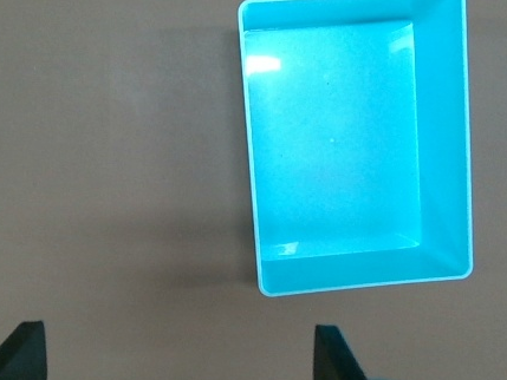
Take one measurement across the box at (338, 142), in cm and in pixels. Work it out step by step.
Actual size ≈ 25.3 cm
Opposite edges: (248, 149), (469, 132)
Size in the image = √((469 - 248)² + (149 - 132)²) = 222 px
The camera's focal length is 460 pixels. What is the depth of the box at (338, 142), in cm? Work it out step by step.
Distance = focal length × actual size / size in the image = 460 × 25.3 / 222 = 52.4 cm
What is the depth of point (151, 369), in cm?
61.2
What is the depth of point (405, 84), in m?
0.587
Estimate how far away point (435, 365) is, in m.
0.620
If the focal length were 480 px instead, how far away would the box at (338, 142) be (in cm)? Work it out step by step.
Distance = focal length × actual size / size in the image = 480 × 25.3 / 222 = 54.7 cm
